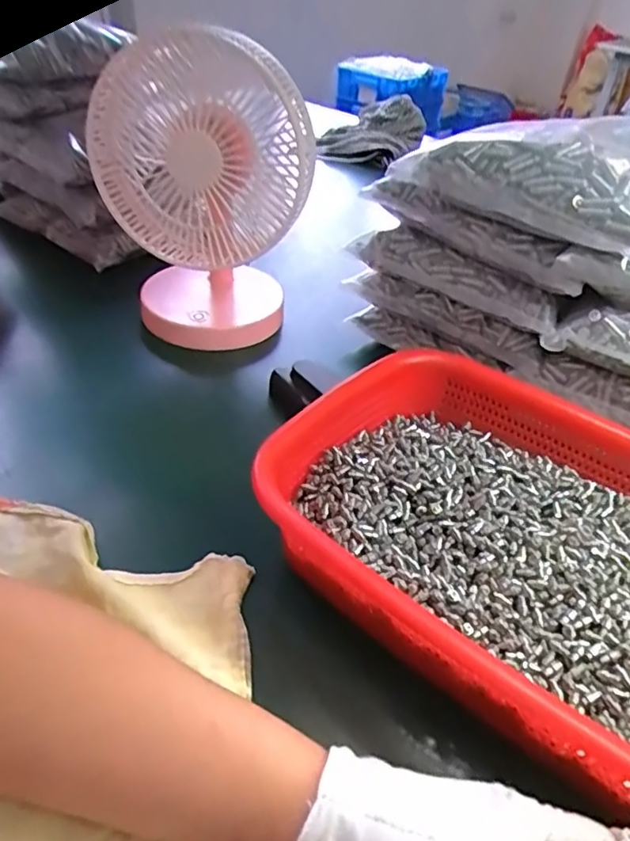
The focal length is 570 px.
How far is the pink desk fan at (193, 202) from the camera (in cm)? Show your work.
Endpoints: (200, 24), (200, 351)
Actual size ~ 28.0 cm
Size in the image = 351 - 24 = 327 px
Depth = focal length * actual size / size in the image = 570 * 28.0 / 327 = 48.8 cm
